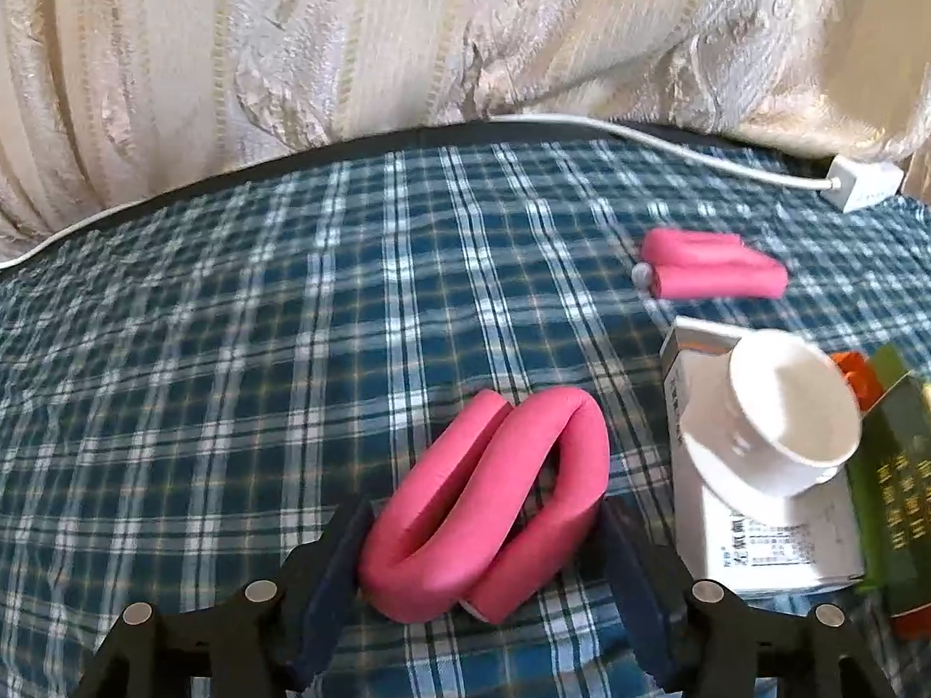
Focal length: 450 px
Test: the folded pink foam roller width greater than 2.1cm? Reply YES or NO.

YES

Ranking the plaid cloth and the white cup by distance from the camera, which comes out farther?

The plaid cloth is further.

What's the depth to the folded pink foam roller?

That's 10.3cm.

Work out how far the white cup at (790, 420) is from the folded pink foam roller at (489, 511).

Around 9.3cm, point to point.

